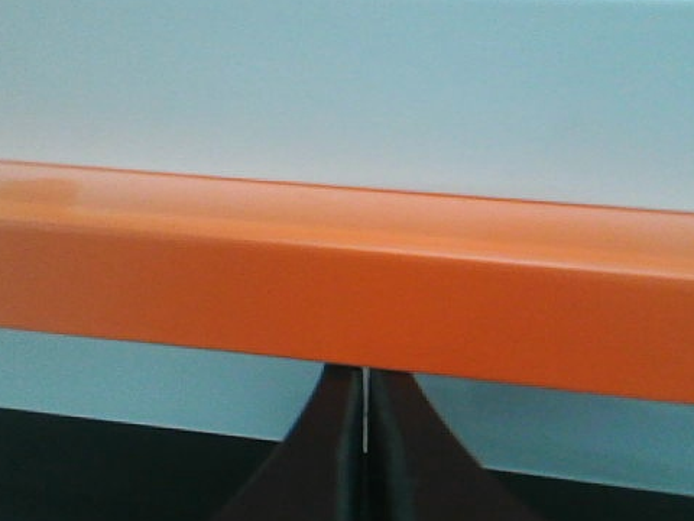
### Could you estimate how far pixel x=107, y=227 is from the camera? Reply in plain English.
4.5 inches, roughly.

### Can you tell how far pixel x=522, y=28 is from the camera? Reply in plain English.
4.2 inches from the camera.

### If I drew a straight line from pixel x=20, y=35 to pixel x=405, y=455, how long would it be? Reply in plain English.
Roughly 3.9 inches in a straight line.

### need distance pixel x=78, y=161 to pixel x=522, y=28
Reply in plain English.
They're about 3.4 inches apart.

### Taking depth into account, what's the distance between pixel x=674, y=427 and pixel x=629, y=342? Reply in plain English.
They're about 2.9 inches apart.

